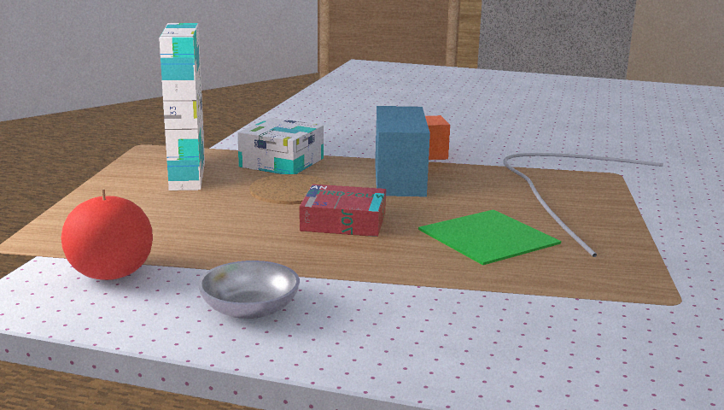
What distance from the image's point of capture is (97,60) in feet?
14.036

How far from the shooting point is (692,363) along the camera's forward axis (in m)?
0.651

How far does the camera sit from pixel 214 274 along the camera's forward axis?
0.734 meters

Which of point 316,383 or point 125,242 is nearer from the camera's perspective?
point 316,383

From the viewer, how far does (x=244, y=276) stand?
74.9 centimetres

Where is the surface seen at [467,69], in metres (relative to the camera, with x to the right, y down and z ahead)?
(0.211, -0.271, 1.694)

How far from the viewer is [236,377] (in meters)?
0.627

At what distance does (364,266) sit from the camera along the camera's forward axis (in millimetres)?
803

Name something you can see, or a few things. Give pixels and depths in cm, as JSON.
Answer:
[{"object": "box", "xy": [343, 210], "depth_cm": 86.7}]

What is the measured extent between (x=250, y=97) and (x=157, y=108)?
52.3 cm

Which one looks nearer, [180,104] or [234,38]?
[180,104]

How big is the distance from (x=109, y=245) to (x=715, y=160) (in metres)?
0.821

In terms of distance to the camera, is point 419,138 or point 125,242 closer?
point 125,242

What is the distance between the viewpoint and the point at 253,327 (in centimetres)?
69.0

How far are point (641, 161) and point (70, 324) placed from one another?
2.502 feet

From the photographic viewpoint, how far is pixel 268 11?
488.4cm

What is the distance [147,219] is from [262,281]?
0.120 meters

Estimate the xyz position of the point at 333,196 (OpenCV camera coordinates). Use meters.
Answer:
(-0.030, -0.010, 0.901)
